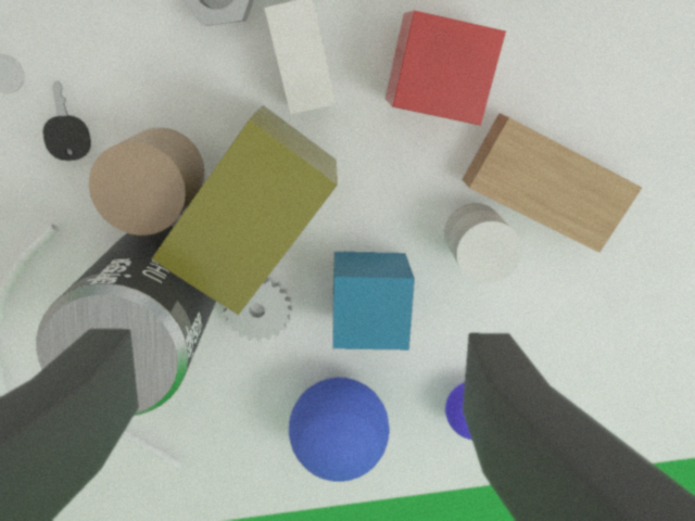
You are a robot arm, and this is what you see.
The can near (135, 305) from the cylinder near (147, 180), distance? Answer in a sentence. The distance is about 0.073 m.
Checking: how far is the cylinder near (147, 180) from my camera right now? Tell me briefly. 0.335 m, roughly.
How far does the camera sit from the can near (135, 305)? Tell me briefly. Looks like 0.300 m.
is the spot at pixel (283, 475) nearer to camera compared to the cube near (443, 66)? No.
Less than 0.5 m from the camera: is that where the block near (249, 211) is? Yes.
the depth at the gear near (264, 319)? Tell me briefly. Approximately 0.416 m.
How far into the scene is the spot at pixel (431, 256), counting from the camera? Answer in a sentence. It's roughly 0.413 m from the lens.
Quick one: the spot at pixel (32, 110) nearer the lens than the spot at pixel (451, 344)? Yes.
